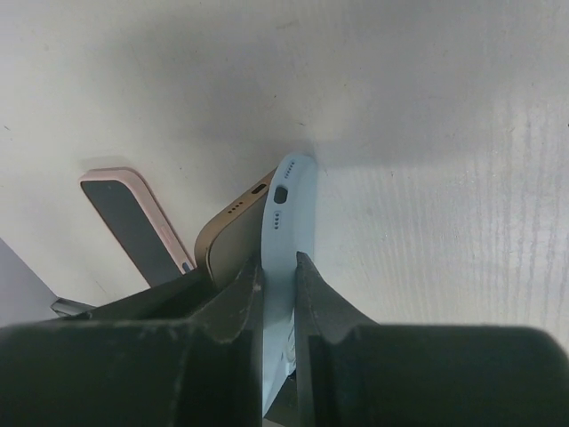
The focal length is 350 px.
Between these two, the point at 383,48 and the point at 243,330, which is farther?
the point at 383,48

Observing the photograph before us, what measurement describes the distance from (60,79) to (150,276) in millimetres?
181

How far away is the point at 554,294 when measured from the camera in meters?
0.164

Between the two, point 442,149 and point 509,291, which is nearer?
point 442,149

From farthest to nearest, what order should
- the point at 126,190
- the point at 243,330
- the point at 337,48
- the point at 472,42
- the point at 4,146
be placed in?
the point at 4,146, the point at 126,190, the point at 337,48, the point at 472,42, the point at 243,330

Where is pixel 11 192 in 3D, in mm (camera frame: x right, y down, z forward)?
(-313, -29, 392)

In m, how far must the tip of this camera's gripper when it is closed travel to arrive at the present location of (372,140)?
0.067

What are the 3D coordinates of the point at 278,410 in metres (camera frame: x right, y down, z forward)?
(-0.009, 0.239, 0.430)

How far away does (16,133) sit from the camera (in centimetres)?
30.1

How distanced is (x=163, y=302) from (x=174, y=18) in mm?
131

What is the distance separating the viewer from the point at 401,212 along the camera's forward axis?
173 mm

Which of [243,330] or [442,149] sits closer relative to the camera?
[243,330]

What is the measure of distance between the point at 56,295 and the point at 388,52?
0.700 meters

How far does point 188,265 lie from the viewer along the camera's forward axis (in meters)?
0.295

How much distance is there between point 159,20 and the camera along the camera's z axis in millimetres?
168

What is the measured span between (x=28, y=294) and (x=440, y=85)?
0.756 metres

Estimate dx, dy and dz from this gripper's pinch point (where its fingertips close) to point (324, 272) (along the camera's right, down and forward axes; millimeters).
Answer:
(27, 18, 79)

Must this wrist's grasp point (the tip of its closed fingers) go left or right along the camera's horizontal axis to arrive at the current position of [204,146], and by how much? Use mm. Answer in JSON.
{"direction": "left", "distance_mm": 47}

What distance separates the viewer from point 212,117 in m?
0.190

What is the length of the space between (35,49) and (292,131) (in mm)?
183

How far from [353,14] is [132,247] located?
26.4 centimetres

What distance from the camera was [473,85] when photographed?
0.126 m

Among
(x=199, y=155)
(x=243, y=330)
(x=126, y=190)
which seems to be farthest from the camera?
(x=126, y=190)

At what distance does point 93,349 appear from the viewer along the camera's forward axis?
0.032 m

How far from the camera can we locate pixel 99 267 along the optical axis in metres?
0.414

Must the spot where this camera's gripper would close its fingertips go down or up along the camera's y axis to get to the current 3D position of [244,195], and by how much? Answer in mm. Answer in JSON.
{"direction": "up", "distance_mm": 28}

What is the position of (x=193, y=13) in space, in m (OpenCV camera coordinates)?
(-0.042, -0.094, 0.157)
